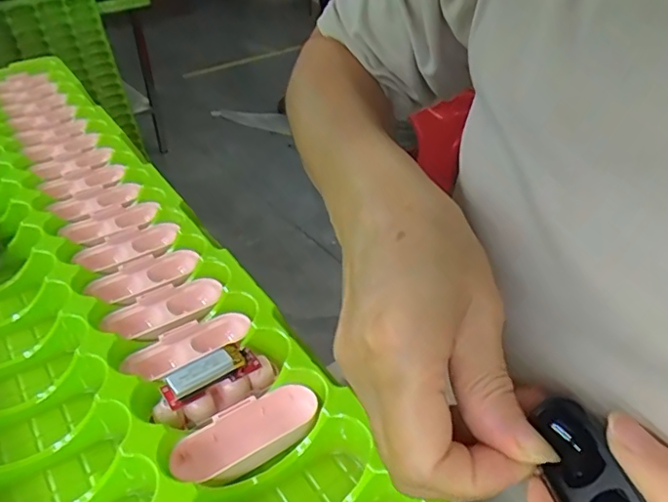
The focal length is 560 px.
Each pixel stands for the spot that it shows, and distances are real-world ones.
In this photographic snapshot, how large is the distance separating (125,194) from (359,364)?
246 millimetres

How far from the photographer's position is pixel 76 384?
25.7cm

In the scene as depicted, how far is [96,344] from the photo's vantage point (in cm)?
25.3

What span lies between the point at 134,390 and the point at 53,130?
0.27 metres

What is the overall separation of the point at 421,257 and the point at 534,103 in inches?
3.26

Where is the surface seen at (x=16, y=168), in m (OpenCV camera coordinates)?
(-0.209, -0.054, 0.366)

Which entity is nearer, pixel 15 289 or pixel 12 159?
pixel 15 289

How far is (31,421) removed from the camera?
25.1 centimetres

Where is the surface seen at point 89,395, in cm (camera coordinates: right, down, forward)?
(-11.5, 6.7, 26.1)

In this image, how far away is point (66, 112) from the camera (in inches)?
17.18

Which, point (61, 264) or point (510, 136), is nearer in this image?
point (510, 136)

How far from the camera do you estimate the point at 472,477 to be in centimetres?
17.0

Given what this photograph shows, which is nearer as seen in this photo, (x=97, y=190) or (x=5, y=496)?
(x=5, y=496)

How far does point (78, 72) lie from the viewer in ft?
3.55

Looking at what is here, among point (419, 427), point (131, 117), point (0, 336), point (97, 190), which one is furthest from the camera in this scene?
point (131, 117)

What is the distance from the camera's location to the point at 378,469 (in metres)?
0.20

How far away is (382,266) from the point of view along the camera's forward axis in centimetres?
19.0

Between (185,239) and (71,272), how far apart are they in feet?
0.20

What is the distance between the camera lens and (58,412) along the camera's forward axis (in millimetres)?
256

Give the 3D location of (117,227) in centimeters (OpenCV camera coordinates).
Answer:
(-13.1, -1.4, 33.6)

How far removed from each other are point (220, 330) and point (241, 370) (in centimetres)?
3.8

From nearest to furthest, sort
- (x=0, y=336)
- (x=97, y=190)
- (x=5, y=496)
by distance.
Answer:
1. (x=5, y=496)
2. (x=0, y=336)
3. (x=97, y=190)

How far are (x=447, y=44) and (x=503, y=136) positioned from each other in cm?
9.3
